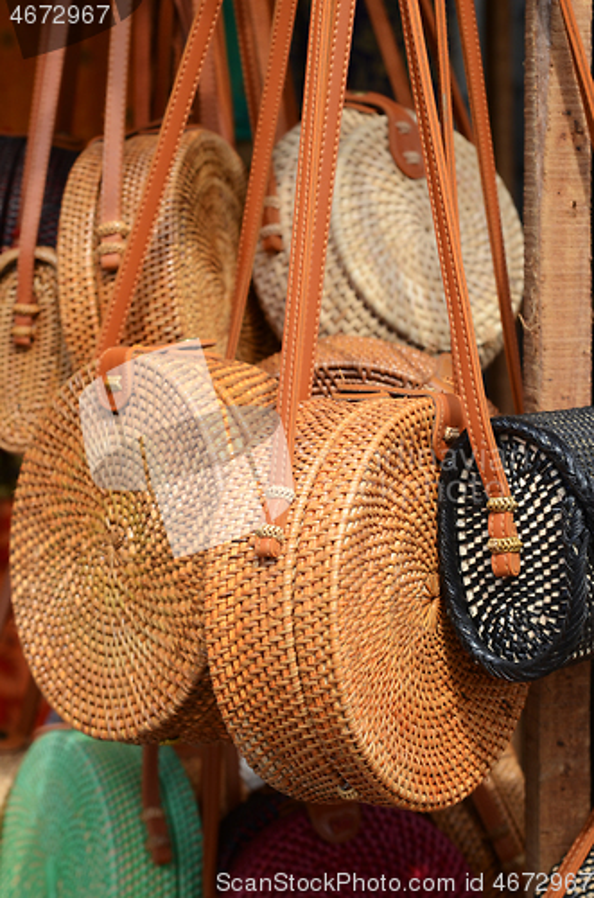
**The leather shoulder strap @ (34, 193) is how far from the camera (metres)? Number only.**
0.807

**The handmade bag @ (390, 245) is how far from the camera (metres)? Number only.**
0.827

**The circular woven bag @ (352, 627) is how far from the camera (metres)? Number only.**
0.610

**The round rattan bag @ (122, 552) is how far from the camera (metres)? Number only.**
0.686

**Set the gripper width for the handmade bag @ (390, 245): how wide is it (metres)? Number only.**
0.175

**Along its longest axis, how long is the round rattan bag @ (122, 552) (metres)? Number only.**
0.205

